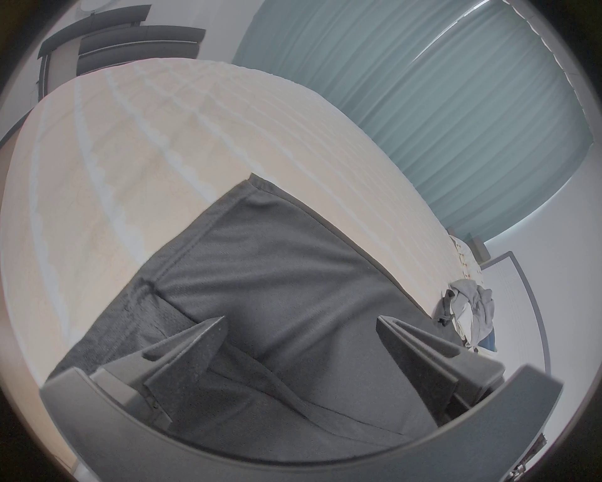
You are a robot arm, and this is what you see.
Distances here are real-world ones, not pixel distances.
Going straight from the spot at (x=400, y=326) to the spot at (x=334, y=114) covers 91.5cm.
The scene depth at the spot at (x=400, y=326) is 7.3cm.
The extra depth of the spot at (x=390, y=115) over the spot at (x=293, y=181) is 79.1cm.
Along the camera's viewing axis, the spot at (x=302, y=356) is 10.6cm out.
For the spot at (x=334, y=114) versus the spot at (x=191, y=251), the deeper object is the spot at (x=334, y=114).
